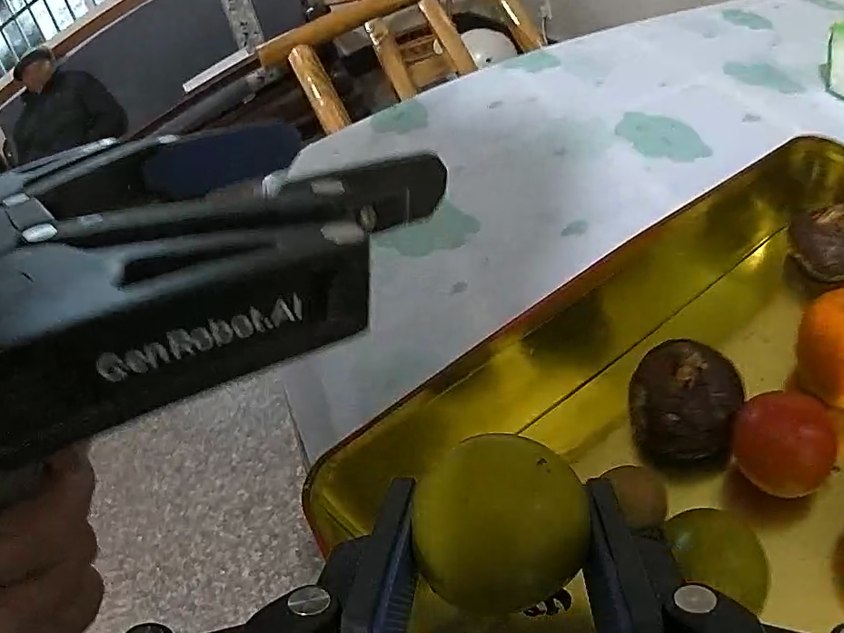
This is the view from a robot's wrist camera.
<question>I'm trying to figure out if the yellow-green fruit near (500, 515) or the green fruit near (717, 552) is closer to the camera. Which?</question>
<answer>The yellow-green fruit.</answer>
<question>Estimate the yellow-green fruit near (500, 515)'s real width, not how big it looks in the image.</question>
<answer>About 3.2 cm.</answer>
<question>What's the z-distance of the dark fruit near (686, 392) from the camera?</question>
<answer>About 15.9 cm.</answer>
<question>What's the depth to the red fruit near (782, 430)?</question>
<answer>About 14.0 cm.</answer>
